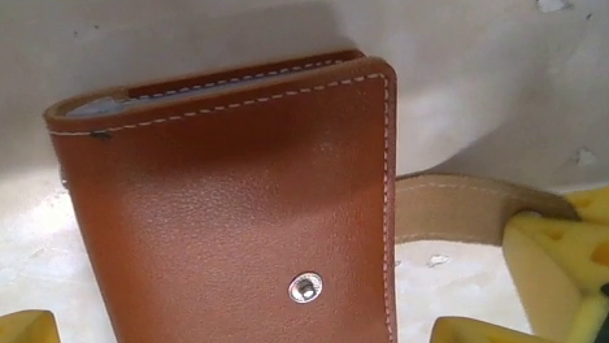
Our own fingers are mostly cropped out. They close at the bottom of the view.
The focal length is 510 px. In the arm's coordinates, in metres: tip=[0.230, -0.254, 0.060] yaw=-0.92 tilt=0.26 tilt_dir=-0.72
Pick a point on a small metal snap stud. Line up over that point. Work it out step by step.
Small metal snap stud: pixel (305, 287)
Spot straight below the gripper: (216, 259)
Gap right in the picture: about 0.022 m
Gap up in the picture: about -0.011 m
Picture right, in the arm's axes = (cos(yaw), sin(yaw)) = (cos(-0.92), sin(-0.92)) = (0.606, -0.796)
Picture up, in the arm's axes = (-sin(yaw), cos(yaw)) = (0.796, 0.606)
Move = gap right * picture right + gap up * picture up = 0.022 * (0.606, -0.796) + (-0.011) * (0.796, 0.606) = (0.005, -0.024) m
Goal = tip + move = (0.230, -0.254) + (0.005, -0.024) = (0.235, -0.278) m
Length of the move = sqrt(0.005^2 + (-0.024)^2) = 0.025 m
Lined up before the move (within 0.02 m)? 0.025 >= 0.02, so no
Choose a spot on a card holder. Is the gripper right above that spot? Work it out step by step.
Card holder: pixel (236, 265)
Spot straight below the gripper: (216, 259)
Gap right in the picture: about 0.005 m
Gap up in the picture: about -0.002 m
Picture right, in the arm's axes = (cos(yaw), sin(yaw)) = (cos(-0.92), sin(-0.92)) = (0.606, -0.796)
Picture up, in the arm's axes = (-sin(yaw), cos(yaw)) = (0.796, 0.606)
Move = gap right * picture right + gap up * picture up = 0.005 * (0.606, -0.796) + (-0.002) * (0.796, 0.606) = (0.001, -0.005) m
Goal = tip + move = (0.230, -0.254) + (0.001, -0.005) = (0.231, -0.259) m
Length of the move = sqrt(0.001^2 + (-0.005)^2) = 0.005 m
Lined up (within 0.02 m)? 0.005 < 0.02, so yes
